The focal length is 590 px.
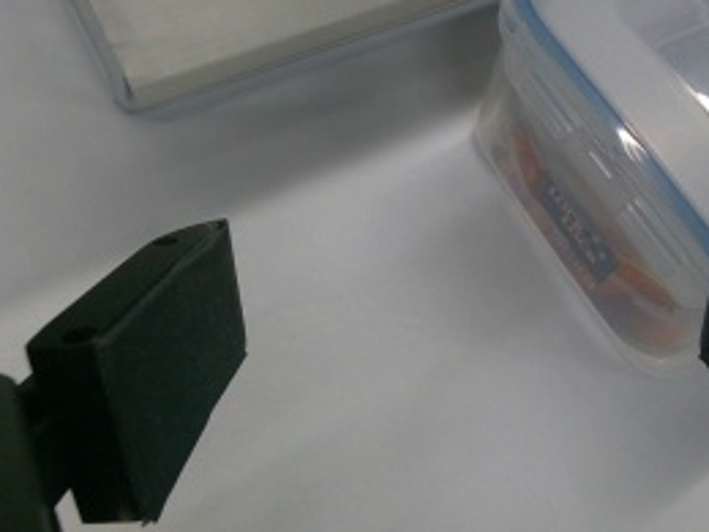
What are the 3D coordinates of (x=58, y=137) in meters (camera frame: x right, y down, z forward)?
(-0.095, -0.041, 0.206)

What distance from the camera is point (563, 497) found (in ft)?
0.535

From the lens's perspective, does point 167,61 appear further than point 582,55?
Yes

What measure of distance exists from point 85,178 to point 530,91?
14.0cm

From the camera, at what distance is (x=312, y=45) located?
0.705 feet

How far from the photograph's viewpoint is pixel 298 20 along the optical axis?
0.213 m

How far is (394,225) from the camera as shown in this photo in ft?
0.648

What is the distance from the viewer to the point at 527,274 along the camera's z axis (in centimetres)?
19.2

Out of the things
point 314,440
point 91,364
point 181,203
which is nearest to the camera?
point 91,364

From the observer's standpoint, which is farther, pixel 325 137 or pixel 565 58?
pixel 325 137

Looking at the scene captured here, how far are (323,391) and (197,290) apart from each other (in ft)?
0.294

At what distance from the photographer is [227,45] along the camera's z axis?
0.208m

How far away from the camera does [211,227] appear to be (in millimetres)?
101

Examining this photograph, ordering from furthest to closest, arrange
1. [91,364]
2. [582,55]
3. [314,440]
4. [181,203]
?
[181,203]
[314,440]
[582,55]
[91,364]

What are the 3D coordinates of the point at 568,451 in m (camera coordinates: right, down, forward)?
(0.064, 0.055, 0.168)

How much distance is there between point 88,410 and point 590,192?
13.0cm

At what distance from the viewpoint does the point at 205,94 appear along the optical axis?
0.695 ft

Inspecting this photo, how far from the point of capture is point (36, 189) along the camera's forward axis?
0.650ft

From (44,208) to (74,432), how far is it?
0.460 ft

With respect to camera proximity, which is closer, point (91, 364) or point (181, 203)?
point (91, 364)

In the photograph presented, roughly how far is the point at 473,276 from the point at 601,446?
0.214ft

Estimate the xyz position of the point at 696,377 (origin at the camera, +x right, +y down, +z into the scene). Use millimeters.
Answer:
(111, 37, 179)

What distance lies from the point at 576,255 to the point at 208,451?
12.2 centimetres
